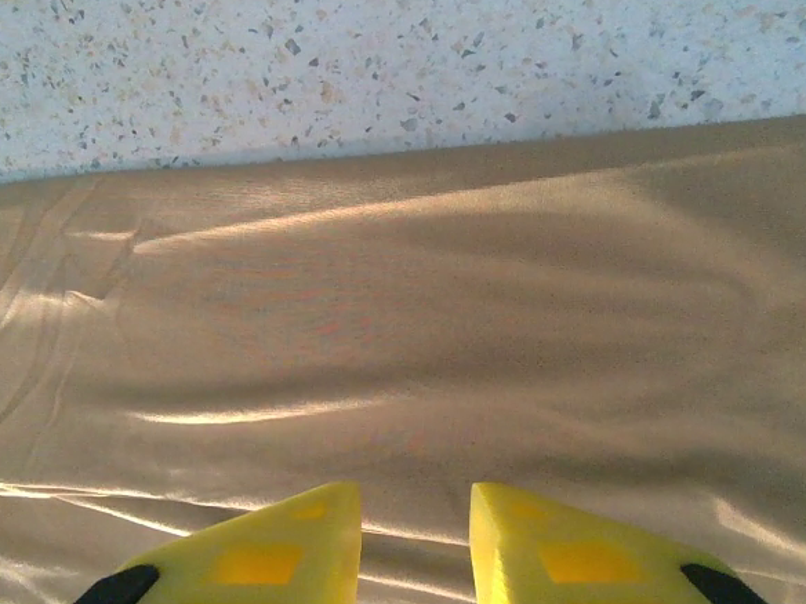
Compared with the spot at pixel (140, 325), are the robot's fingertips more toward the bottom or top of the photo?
bottom
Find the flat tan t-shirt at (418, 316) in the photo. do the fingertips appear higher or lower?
lower
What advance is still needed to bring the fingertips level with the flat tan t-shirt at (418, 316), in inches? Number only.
3.1
